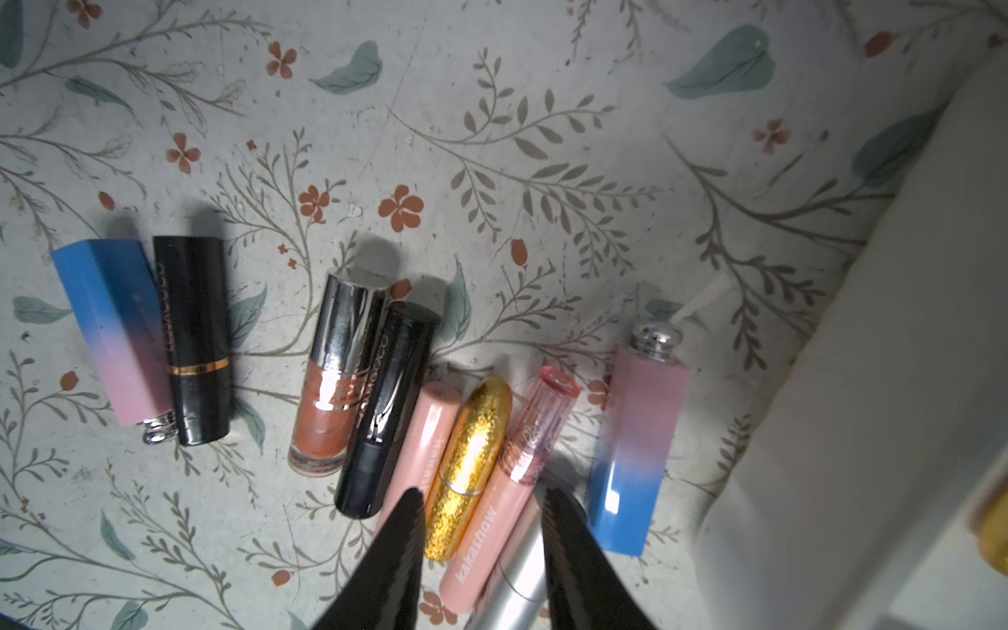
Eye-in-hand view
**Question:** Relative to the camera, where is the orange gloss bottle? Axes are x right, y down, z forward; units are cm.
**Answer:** (-5.9, 2.6, 13.4)

